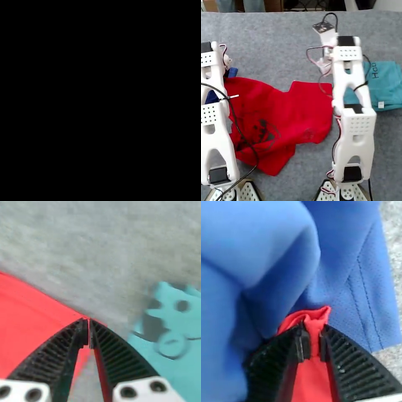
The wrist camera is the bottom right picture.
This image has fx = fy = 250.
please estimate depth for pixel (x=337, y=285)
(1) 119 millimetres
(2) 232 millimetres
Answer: (1)
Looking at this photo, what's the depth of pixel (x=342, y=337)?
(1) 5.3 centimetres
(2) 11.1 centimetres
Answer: (2)
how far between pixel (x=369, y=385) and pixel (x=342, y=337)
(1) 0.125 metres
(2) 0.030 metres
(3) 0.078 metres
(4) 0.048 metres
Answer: (2)
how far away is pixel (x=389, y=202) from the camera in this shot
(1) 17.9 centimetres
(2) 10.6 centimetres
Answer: (2)
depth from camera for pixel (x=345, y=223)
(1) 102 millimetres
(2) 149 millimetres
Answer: (1)
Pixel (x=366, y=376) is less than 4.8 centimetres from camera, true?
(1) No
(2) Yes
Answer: (1)
